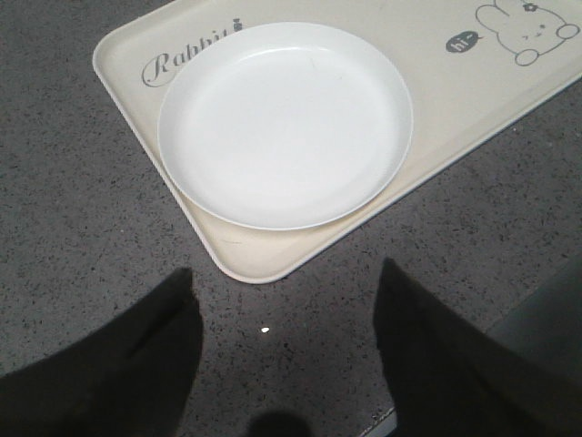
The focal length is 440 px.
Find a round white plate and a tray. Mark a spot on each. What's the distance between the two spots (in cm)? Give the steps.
Round white plate: pixel (285, 125), depth ≈ 33.5 cm
Tray: pixel (474, 72), depth ≈ 34.7 cm
Difference across the image ≈ 15.2 cm
Depth difference = 34.7 - 33.5 = 1.2 cm
Straight-line distance = √(difference across the image² + depth difference²) = √(15.2² + 1.2²) = 15.2 cm
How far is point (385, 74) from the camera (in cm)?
34.0
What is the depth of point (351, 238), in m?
0.29
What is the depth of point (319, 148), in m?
0.32
